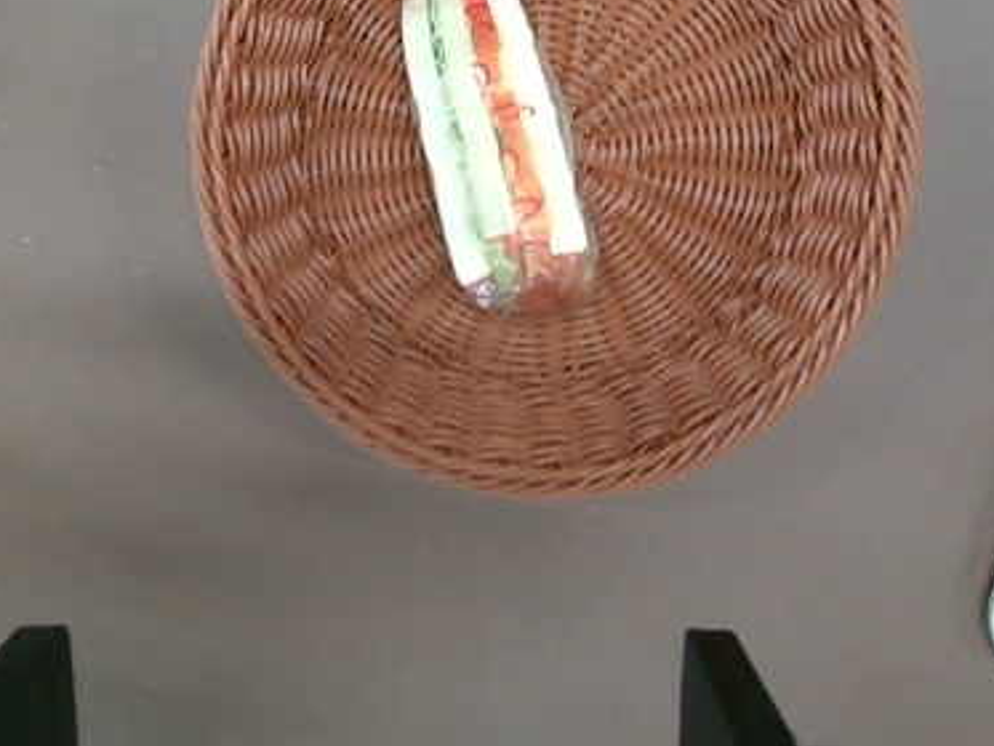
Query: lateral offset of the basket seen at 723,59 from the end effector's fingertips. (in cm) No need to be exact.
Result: Right by 13 centimetres
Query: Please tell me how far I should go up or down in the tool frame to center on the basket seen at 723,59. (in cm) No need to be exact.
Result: Up by 11 centimetres
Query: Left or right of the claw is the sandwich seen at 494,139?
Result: Right
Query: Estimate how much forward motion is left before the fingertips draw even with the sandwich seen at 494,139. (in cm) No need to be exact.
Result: 22 centimetres
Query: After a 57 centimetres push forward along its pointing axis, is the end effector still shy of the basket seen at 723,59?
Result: No
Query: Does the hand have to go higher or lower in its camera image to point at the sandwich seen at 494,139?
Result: Up
